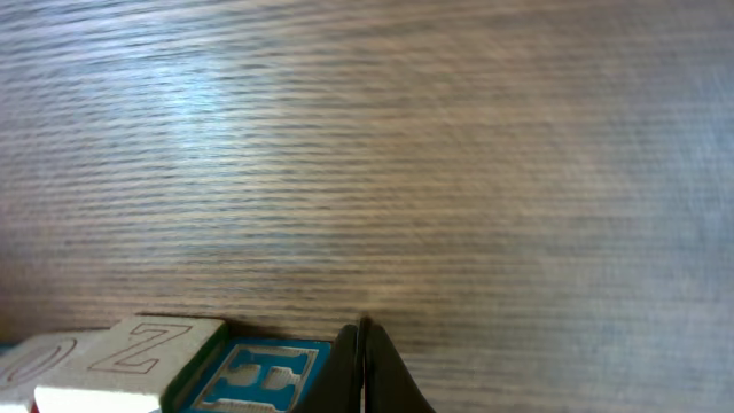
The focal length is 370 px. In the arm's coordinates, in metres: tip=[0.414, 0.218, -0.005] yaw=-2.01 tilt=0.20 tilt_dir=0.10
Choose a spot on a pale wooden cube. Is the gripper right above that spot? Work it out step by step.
Pale wooden cube: at (133, 376)
Going straight down, the gripper lands at: (364, 333)
Offset right in the image ≈ -0.049 m
Offset up in the image ≈ 0.001 m
Image right, in the arm's axes = (cos(yaw), sin(yaw)) = (cos(-2.01), sin(-2.01)) = (-0.425, -0.905)
Image up, in the arm's axes = (-sin(yaw), cos(yaw)) = (0.905, -0.425)
Move = offset right × image right + offset up × image up = -0.049 × (-0.425, -0.905) + 0.001 × (0.905, -0.425) = (0.022, 0.044) m
Target = tip + move = (0.414, 0.218) + (0.022, 0.044) = (0.436, 0.262) m
Distance to move = √(0.022² + 0.044²) = 0.049 m
Lined up (within 0.02 m)? 0.049 ≥ 0.02, so no
